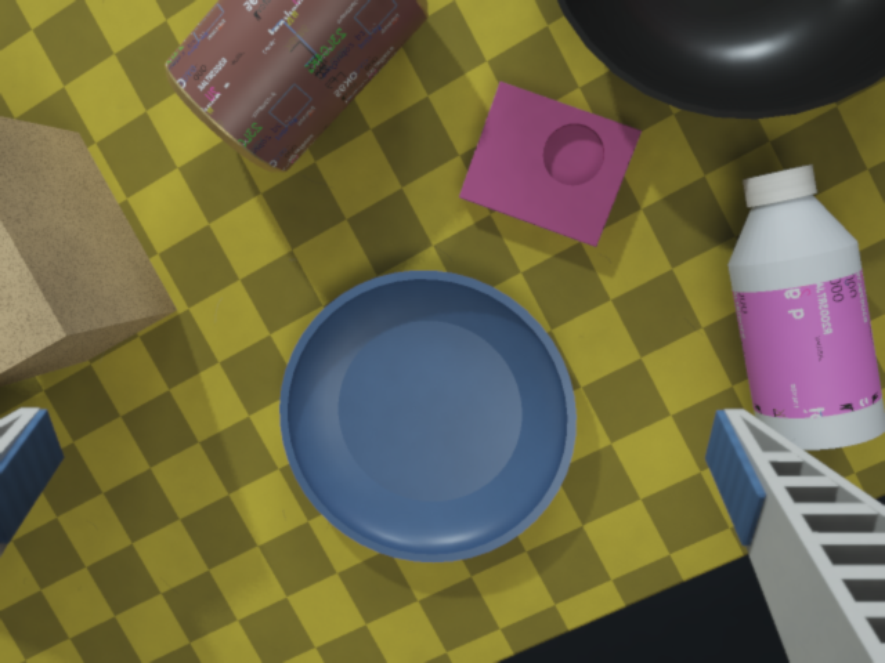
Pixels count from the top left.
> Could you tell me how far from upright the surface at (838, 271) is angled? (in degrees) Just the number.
68
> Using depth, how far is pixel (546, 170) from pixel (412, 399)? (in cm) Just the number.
14.2
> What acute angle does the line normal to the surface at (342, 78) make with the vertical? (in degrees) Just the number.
64
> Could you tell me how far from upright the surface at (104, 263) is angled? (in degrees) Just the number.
0
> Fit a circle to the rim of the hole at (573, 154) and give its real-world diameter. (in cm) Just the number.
3.0
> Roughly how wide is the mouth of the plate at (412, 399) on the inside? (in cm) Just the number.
15.0
